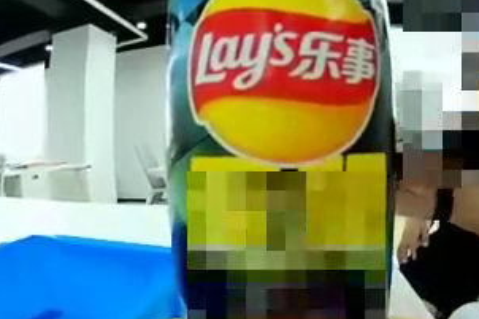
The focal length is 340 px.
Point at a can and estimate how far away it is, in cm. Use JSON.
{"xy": [278, 32], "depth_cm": 6.2}
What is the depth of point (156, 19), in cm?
412.8
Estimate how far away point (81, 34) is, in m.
3.46
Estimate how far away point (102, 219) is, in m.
0.61
